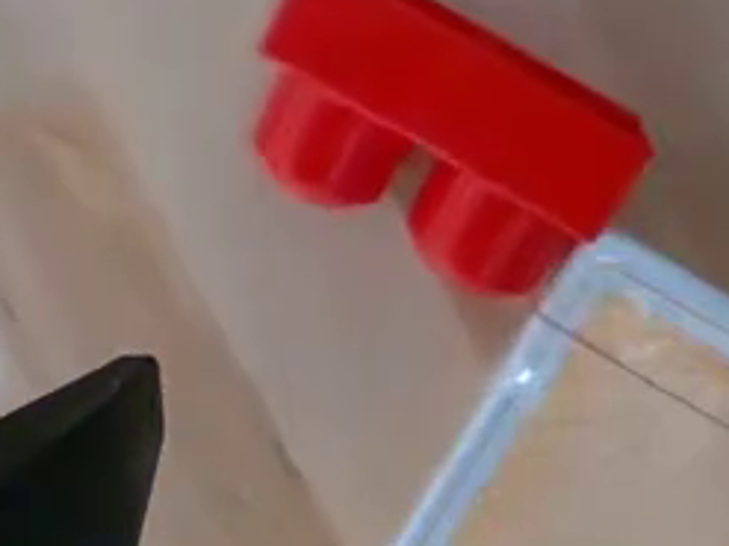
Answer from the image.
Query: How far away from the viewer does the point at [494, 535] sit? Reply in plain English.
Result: Its depth is about 7.0 in.
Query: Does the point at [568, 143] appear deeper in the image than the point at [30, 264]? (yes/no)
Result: No.
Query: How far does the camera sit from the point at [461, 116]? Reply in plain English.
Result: About 5.9 in from the camera.
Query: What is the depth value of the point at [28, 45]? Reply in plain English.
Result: About 7.4 in.
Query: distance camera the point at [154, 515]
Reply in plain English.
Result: Looks like 8.1 in.
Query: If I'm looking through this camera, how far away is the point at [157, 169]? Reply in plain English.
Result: I'd say 7.5 in.
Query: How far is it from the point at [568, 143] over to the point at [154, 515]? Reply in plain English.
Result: Close to 4.7 in.
